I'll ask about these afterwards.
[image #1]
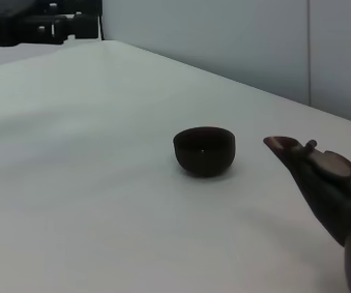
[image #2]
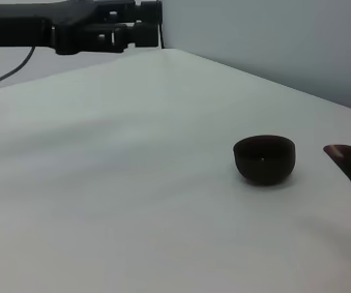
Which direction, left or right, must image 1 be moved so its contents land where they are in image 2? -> Right
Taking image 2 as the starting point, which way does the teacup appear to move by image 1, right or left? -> Left
